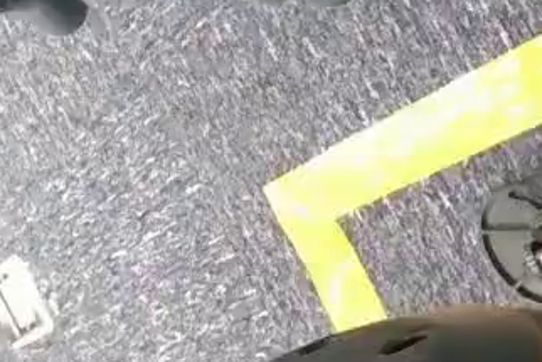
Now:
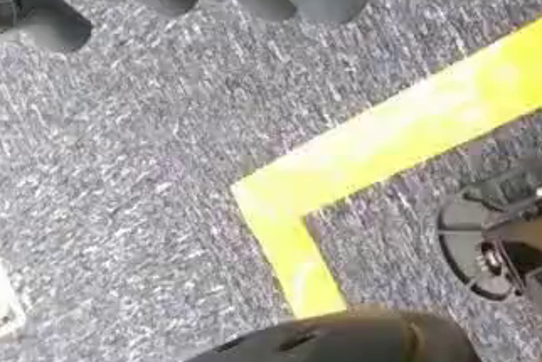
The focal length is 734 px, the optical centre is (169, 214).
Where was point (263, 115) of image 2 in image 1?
[297, 114]
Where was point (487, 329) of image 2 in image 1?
hidden
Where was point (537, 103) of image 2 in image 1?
out of view
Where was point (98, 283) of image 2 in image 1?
[127, 288]
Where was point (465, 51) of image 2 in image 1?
[509, 44]
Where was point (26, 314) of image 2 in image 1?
[53, 319]
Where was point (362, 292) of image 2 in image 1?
[401, 294]
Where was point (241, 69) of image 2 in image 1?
[273, 68]
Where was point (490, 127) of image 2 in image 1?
[537, 122]
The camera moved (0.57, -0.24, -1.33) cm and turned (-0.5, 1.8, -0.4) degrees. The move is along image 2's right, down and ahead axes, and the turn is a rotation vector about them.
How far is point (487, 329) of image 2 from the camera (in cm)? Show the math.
Match in image 1: hidden, so can't triangulate
Depth: about 44.3 cm
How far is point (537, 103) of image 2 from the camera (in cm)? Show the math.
Match in image 1: out of view, so can't triangulate
Depth: about 41.0 cm
